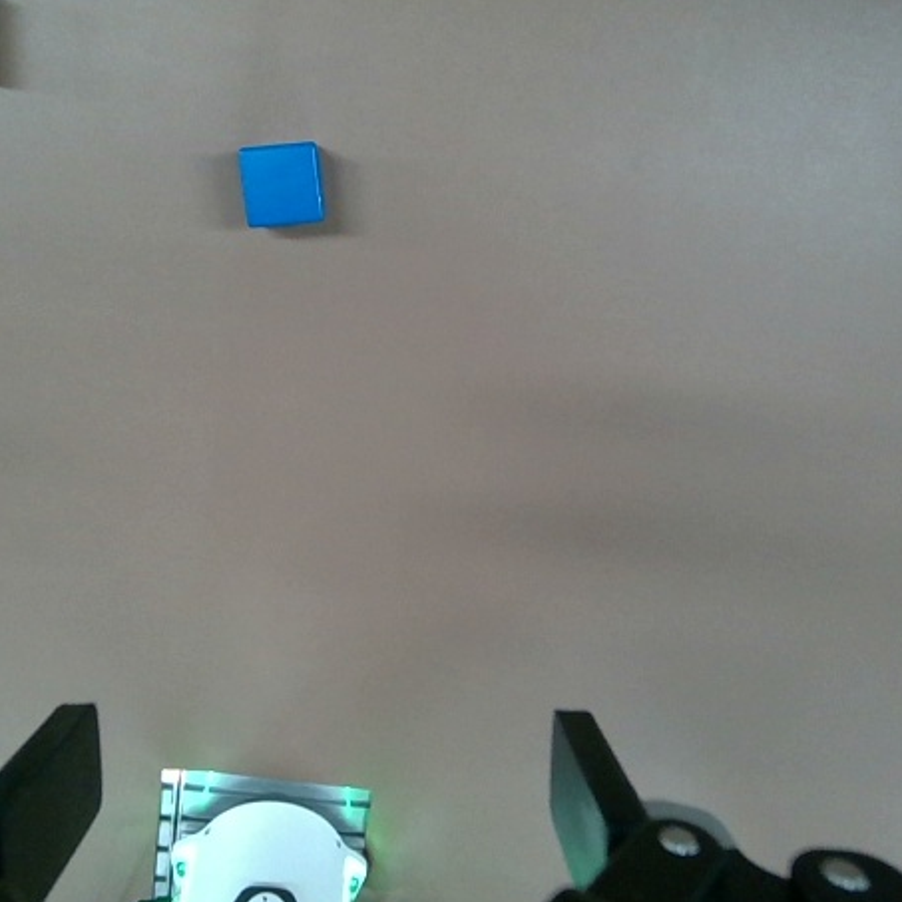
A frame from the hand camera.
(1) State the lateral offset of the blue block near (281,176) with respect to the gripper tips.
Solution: 5.2 cm to the left
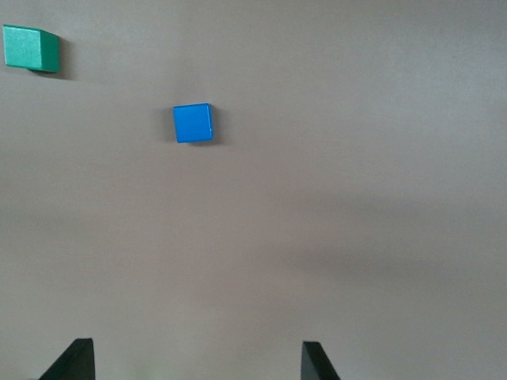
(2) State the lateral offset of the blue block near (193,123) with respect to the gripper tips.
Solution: 3.0 cm to the left
